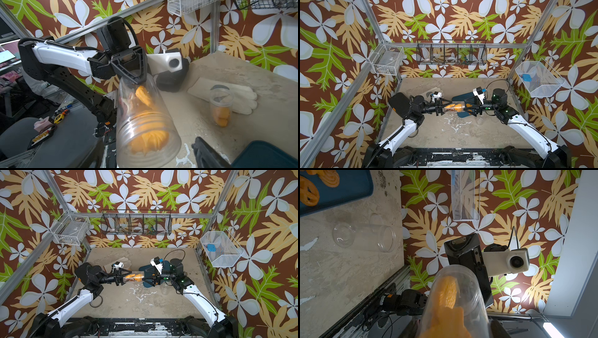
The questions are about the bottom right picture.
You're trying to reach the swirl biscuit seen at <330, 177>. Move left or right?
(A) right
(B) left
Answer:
(B)
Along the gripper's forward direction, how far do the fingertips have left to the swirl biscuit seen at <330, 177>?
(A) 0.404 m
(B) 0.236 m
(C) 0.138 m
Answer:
(B)
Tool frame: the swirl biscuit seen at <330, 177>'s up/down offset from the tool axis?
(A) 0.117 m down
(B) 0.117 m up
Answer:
(B)
